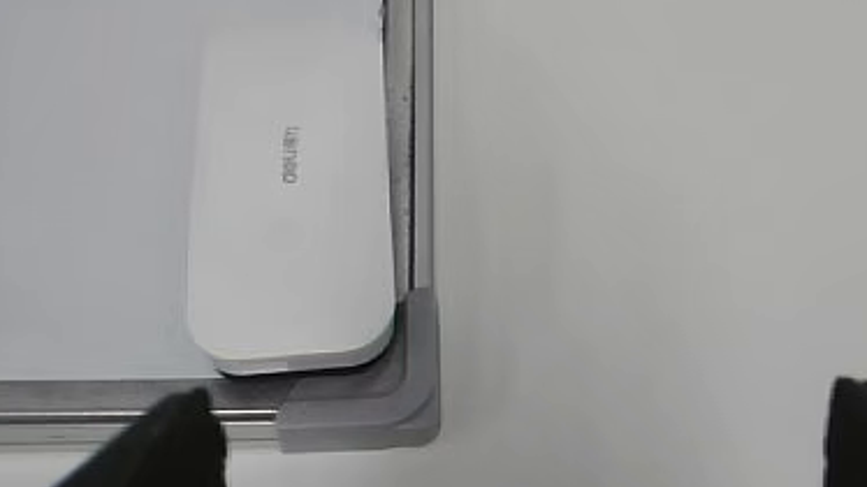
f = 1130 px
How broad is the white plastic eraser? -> Somewhere near 6.0 cm.
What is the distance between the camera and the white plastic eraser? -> 35.6 cm.
